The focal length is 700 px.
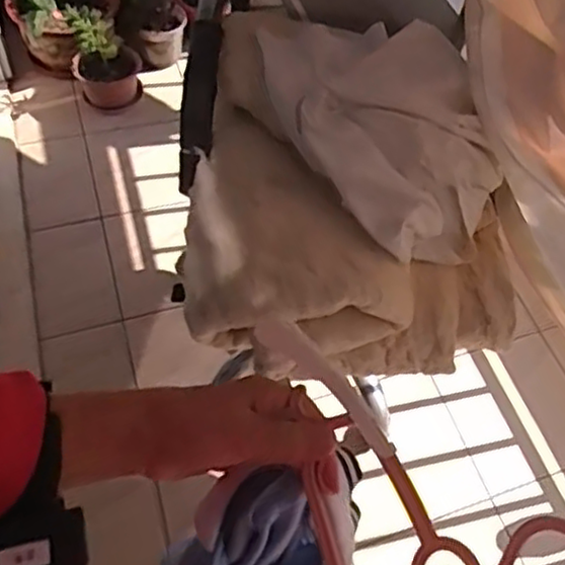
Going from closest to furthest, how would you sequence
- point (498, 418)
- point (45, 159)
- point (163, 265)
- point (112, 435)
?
point (112, 435), point (498, 418), point (163, 265), point (45, 159)

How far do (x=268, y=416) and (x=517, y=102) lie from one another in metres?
0.709

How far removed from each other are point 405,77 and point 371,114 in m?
0.082

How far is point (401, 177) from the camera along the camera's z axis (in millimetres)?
900

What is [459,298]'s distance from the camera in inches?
38.28

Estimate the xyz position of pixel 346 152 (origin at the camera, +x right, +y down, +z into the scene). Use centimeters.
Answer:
(8.6, -17.5, 92.2)

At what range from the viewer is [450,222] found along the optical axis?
0.969 m

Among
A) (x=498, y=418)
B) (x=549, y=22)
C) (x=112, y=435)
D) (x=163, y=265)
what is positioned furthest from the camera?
(x=163, y=265)

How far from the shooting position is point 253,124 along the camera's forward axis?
1.042 metres

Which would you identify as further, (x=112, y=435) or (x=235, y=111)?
(x=235, y=111)

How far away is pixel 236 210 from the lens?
3.145ft

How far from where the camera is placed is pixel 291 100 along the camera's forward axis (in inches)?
37.91

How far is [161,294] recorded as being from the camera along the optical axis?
5.589 ft

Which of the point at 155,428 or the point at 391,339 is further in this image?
the point at 391,339

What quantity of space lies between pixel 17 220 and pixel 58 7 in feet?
2.471

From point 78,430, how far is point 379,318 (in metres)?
0.547

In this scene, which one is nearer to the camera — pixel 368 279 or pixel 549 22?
pixel 368 279

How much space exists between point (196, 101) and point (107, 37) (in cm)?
110.9

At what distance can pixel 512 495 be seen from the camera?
141.7cm

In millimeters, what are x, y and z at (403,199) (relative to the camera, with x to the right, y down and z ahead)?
(155, -106, 882)

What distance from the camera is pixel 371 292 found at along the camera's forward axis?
86.7 centimetres

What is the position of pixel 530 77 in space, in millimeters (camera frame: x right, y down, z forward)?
(359, -297, 967)

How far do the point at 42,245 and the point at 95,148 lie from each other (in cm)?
38.8
